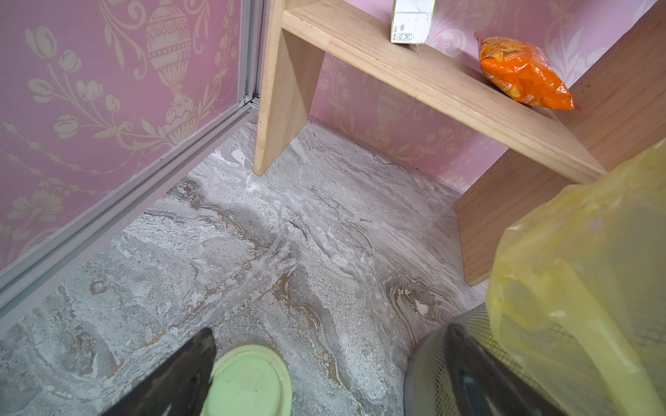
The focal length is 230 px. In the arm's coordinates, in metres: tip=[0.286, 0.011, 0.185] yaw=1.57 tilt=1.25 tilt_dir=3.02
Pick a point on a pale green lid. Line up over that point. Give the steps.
Pale green lid: pixel (250, 389)
Going straight down, the gripper lands at: (266, 393)
Gap right in the picture ≈ -0.014 m
Gap up in the picture ≈ 0.002 m
Picture right, in the arm's axes = (cos(yaw), sin(yaw)) = (cos(1.57), sin(1.57)) = (0.001, 1.000)
Picture up, in the arm's axes = (-sin(yaw), cos(yaw)) = (-1.000, 0.001)
Move = gap right × picture right + gap up × picture up = -0.014 × (0.001, 1.000) + 0.002 × (-1.000, 0.001) = (-0.002, -0.014) m
Goal = tip + move = (0.286, 0.011) + (-0.002, -0.014) = (0.284, -0.003) m
Distance to move = √((-0.002)² + (-0.014)²) = 0.014 m
Lined up to begin with (within 0.02 m)? 0.014 < 0.02, so yes
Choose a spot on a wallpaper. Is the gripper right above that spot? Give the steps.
Wallpaper: pixel (119, 72)
Going straight down, the gripper lands at: (266, 393)
Gap right in the picture ≈ -0.236 m
Gap up in the picture ≈ 0.270 m
Picture right, in the arm's axes = (cos(yaw), sin(yaw)) = (cos(1.57), sin(1.57)) = (0.001, 1.000)
Picture up, in the arm's axes = (-sin(yaw), cos(yaw)) = (-1.000, 0.001)
Move = gap right × picture right + gap up × picture up = -0.236 × (0.001, 1.000) + 0.270 × (-1.000, 0.001) = (-0.270, -0.236) m
Goal = tip + move = (0.286, 0.011) + (-0.270, -0.236) = (0.016, -0.225) m
Distance to move = √((-0.270)² + (-0.236)²) = 0.359 m
Lined up (within 0.02 m)? 0.359 ≥ 0.02, so no
